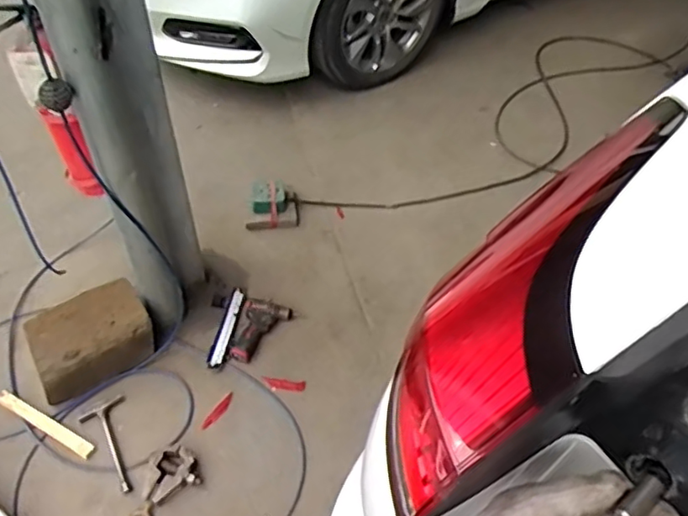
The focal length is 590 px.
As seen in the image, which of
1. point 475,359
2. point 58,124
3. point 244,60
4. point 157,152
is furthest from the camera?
point 244,60

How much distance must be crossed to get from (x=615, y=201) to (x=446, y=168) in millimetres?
1963

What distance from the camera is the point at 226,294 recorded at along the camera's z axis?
1826 millimetres

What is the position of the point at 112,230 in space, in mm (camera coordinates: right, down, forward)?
(-809, -95, 2031)

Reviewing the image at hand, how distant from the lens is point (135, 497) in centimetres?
143.1

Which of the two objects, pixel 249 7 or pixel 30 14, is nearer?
pixel 30 14

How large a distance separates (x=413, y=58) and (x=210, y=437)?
181.1 centimetres

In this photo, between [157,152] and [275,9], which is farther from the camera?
[275,9]

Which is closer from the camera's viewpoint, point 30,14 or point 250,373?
point 30,14

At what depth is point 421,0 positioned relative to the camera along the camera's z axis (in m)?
2.393

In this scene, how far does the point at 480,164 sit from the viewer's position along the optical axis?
230.1 centimetres

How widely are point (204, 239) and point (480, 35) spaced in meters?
1.548

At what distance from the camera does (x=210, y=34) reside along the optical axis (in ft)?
6.903

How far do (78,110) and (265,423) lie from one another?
0.891 metres

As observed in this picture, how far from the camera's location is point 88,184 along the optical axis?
139.5 cm

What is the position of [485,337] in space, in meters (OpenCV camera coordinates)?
(0.093, 0.052, 0.390)

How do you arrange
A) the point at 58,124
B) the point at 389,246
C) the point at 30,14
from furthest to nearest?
the point at 389,246 > the point at 58,124 > the point at 30,14

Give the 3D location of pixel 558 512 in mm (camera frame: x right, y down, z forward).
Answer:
(132, 157, 370)

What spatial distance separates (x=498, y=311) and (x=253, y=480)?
1.251 meters

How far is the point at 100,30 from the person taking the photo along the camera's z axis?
1.076 meters

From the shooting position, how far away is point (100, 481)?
1472 millimetres

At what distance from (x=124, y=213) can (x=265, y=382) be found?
608 mm

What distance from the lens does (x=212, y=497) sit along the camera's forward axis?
4.774ft
